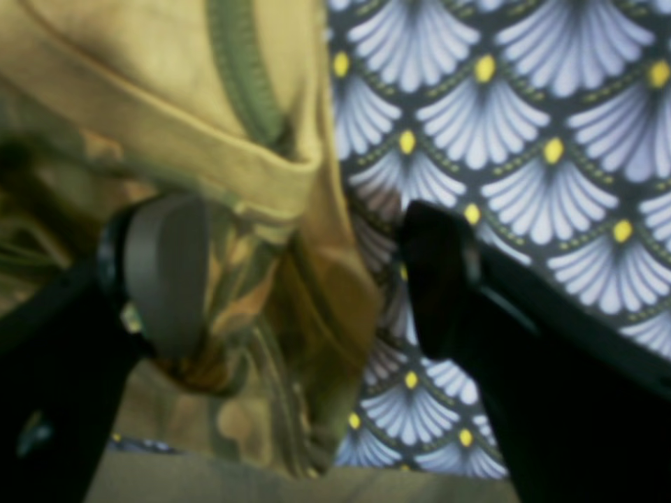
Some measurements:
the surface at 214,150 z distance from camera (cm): 9.0
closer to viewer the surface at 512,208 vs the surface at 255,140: surface at 255,140
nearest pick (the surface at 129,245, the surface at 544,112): surface at 129,245
